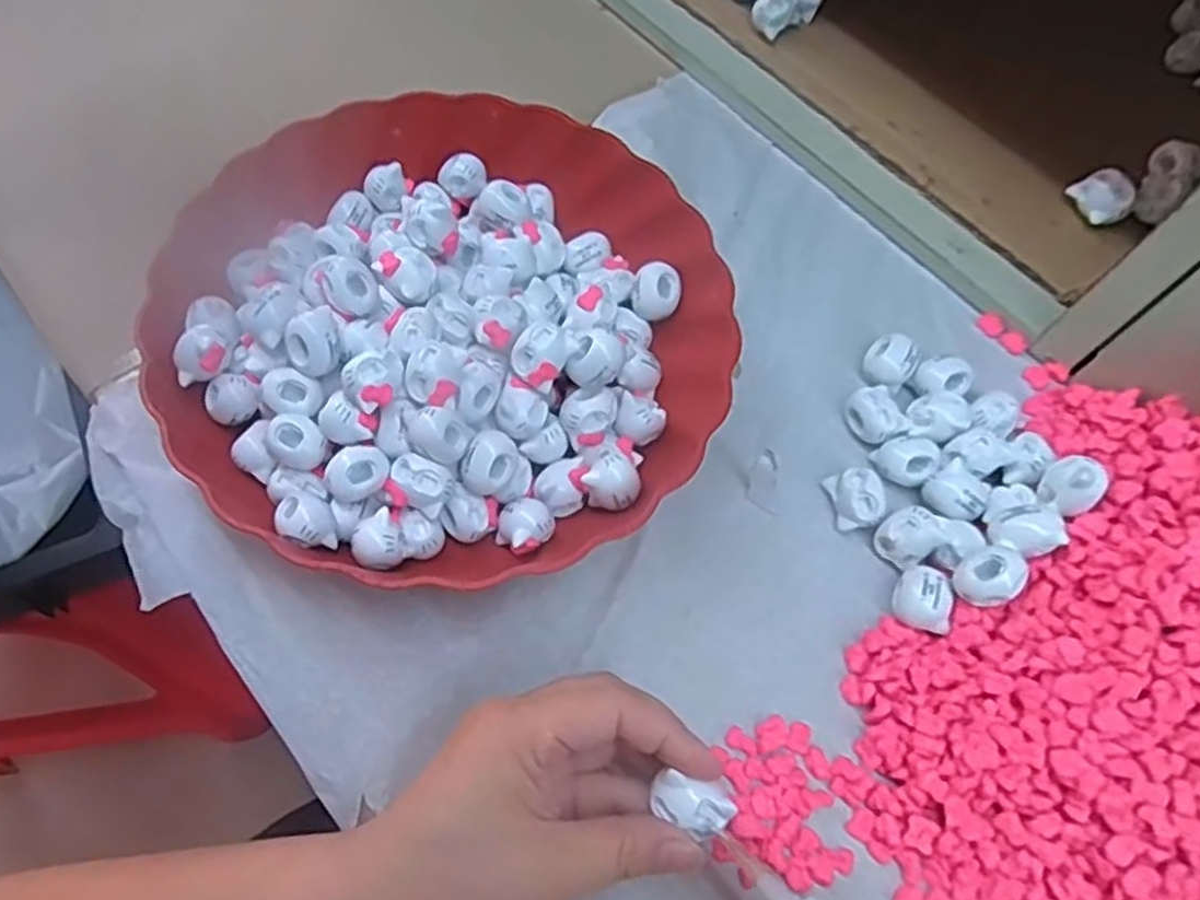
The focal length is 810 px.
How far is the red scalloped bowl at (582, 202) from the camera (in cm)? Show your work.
Opposite edges: (135, 340), (743, 340)
True span ≈ 26.6 cm
Span in pixels = 743 − 135 = 608 px
Depth = focal length × true span ÷ span in pixels = 810 × 26.6 ÷ 608 = 35.4 cm
